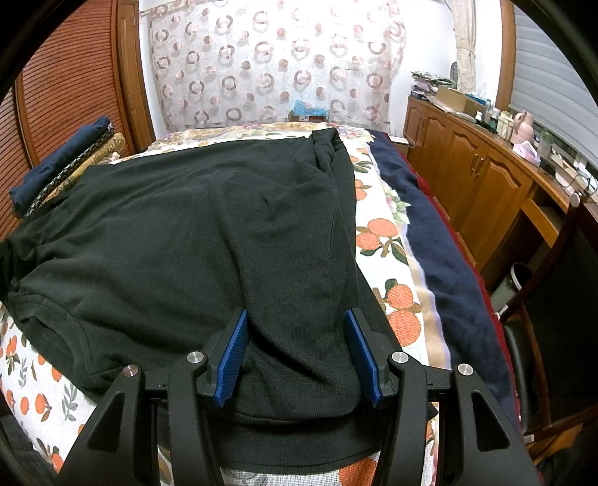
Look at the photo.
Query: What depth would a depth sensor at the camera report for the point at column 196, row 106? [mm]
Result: 1736 mm
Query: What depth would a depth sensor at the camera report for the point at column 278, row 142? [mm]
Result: 281 mm
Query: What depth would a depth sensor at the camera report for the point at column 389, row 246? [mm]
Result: 171 mm
